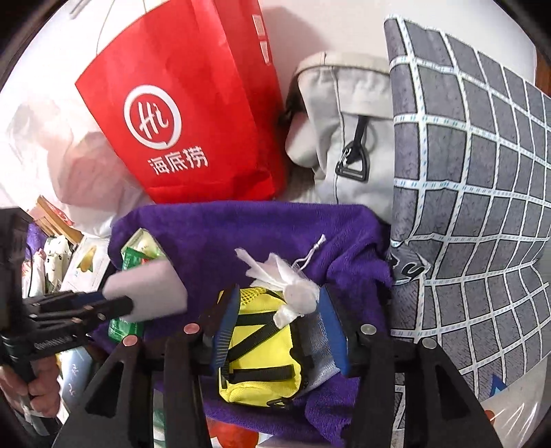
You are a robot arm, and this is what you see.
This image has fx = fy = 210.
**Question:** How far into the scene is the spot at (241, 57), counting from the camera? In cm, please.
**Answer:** The depth is 14 centimetres.

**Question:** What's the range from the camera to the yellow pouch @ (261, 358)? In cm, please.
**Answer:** Roughly 15 centimetres.

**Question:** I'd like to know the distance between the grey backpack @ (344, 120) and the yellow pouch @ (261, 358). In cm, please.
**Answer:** About 22 centimetres apart.

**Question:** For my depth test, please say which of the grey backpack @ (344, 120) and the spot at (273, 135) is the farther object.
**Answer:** The spot at (273, 135) is farther.

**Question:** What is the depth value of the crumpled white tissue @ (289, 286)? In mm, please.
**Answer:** I'd say 158 millimetres.

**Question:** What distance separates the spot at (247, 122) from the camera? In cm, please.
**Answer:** Close to 18 centimetres.

